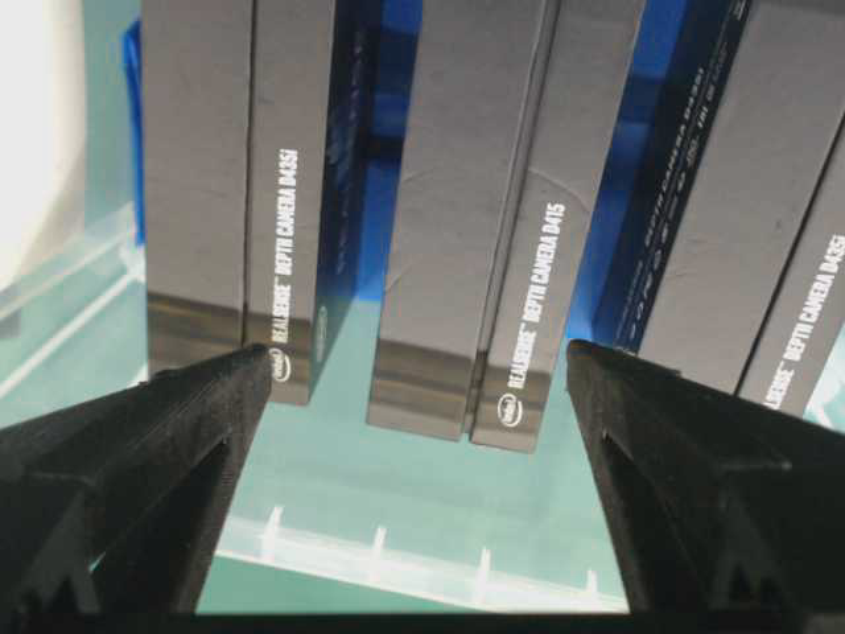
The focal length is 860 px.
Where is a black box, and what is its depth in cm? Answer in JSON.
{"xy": [597, 29], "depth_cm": 21.1}
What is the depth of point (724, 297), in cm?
23.7
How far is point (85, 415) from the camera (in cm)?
10.9
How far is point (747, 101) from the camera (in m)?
0.215
